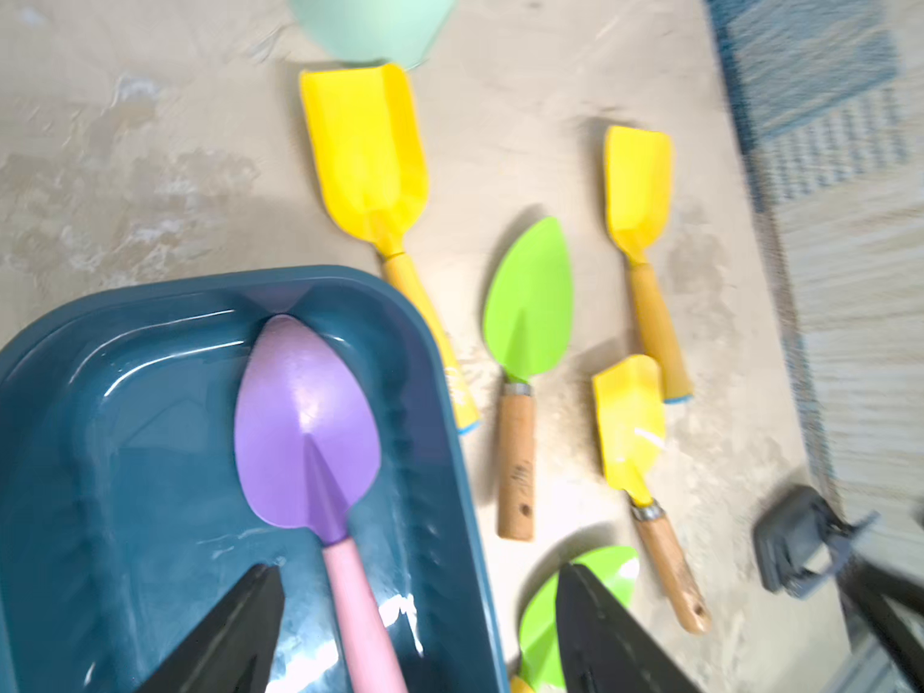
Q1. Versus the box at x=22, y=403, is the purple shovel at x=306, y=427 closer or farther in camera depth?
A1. farther

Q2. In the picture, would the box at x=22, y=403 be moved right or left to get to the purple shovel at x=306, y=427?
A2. right

